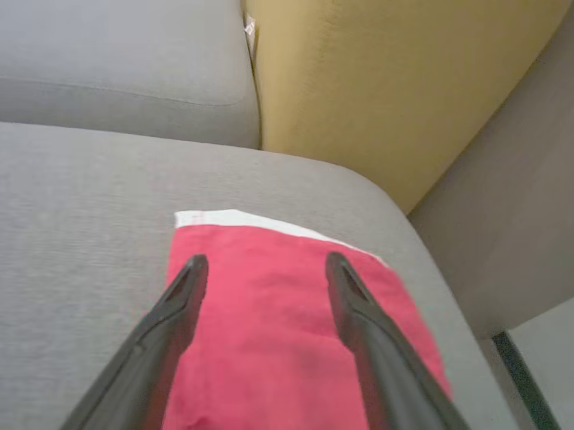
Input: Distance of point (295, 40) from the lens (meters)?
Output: roughly 0.407 m
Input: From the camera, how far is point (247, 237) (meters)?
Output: roughly 0.237 m
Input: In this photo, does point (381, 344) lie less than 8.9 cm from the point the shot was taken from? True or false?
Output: true
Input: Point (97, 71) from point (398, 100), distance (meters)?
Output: roughly 0.414 m
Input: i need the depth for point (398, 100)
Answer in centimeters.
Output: roughly 39.7 cm
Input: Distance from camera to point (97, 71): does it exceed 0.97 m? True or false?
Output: false
